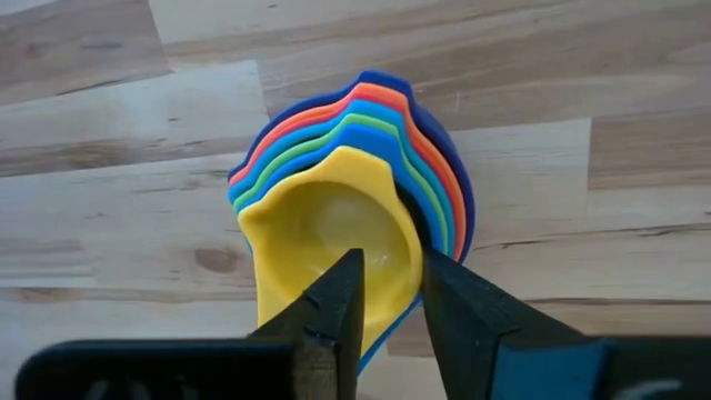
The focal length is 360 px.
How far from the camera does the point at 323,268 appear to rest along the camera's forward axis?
0.419 feet

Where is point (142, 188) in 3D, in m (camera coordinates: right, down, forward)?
(-0.133, -0.008, 0.217)

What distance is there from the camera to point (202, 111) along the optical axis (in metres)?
0.19

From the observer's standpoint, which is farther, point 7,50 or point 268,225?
point 7,50

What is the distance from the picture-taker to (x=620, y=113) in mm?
145

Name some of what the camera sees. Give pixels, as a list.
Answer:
- measuring cups (346, 190)

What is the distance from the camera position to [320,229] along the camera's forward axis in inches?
4.95

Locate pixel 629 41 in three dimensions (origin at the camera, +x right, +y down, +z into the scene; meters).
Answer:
(0.102, -0.061, 0.135)

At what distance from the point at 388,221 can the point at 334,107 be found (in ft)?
0.13

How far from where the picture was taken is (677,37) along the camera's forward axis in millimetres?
132

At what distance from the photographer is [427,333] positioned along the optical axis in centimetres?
20.9

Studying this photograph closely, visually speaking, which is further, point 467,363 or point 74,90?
point 74,90

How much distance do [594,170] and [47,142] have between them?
306 mm

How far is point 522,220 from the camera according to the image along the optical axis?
6.72 inches

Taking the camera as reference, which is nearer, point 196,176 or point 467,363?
point 467,363

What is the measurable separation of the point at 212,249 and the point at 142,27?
127mm

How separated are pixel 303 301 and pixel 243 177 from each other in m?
0.06

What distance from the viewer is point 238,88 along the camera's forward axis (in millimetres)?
179
